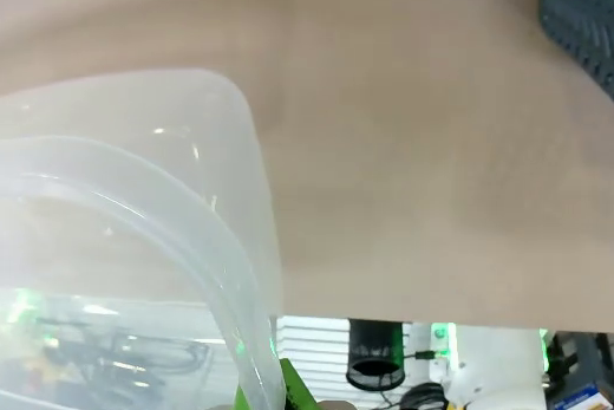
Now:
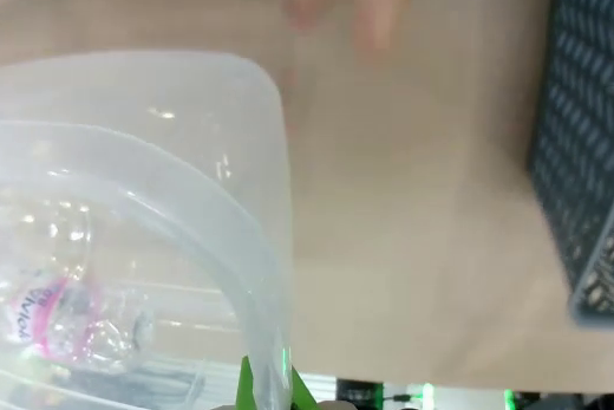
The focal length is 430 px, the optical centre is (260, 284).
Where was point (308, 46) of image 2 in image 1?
out of view
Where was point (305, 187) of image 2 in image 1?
[277, 49]
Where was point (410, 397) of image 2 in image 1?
[434, 354]
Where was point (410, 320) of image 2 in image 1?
[427, 230]
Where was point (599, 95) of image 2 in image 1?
out of view
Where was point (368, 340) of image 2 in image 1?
[379, 262]
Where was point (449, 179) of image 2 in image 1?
[452, 27]
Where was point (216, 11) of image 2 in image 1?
out of view
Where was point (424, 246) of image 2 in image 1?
[434, 121]
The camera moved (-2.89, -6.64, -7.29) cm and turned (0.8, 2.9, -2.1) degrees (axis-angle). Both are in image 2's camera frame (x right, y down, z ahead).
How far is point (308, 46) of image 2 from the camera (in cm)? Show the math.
In image 1: out of view, so can't triangulate
Depth by eye ≈ 23.3 cm
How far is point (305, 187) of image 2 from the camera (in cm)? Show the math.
In image 1: (277, 49)
Lens distortion: too large to triangulate
Depth by eye ≈ 30.6 cm
